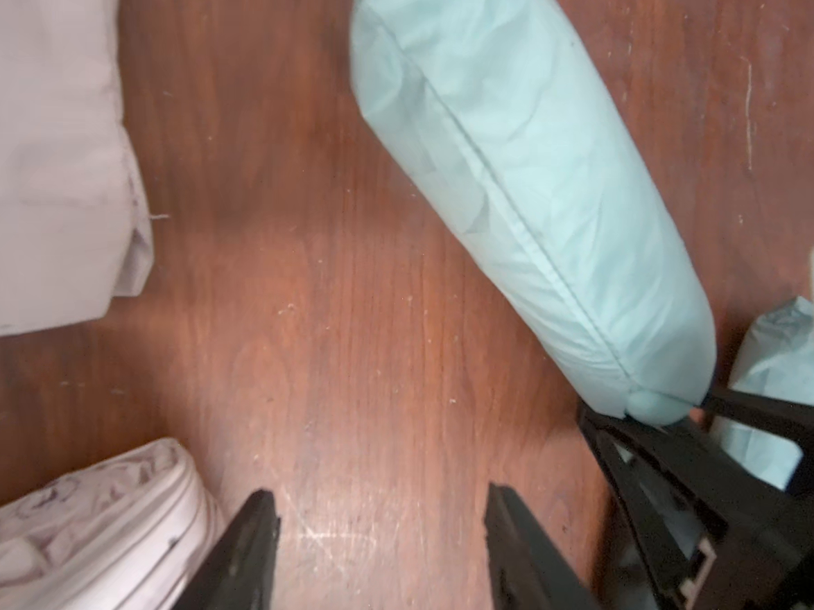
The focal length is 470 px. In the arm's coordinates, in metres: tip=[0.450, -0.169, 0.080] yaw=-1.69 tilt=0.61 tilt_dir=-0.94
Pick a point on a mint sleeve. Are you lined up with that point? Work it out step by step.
Mint sleeve: pixel (523, 171)
Where the gripper would land, going straight down: (299, 397)
Gap right in the image ≈ 0.048 m
Gap up in the image ≈ 0.066 m
Image right, in the arm's axes = (cos(yaw), sin(yaw)) = (cos(-1.69), sin(-1.69)) = (-0.119, -0.993)
Image up, in the arm's axes = (-sin(yaw), cos(yaw)) = (0.993, -0.119)
Move = gap right × image right + gap up × image up = 0.048 × (-0.119, -0.993) + 0.066 × (0.993, -0.119) = (0.060, -0.056) m
Goal = tip + move = (0.450, -0.169) + (0.060, -0.056) = (0.510, -0.225) m
Length of the move = √(0.060² + (-0.056)²) = 0.082 m
Lined up (within 0.02 m)? 0.082 ≥ 0.02, so no
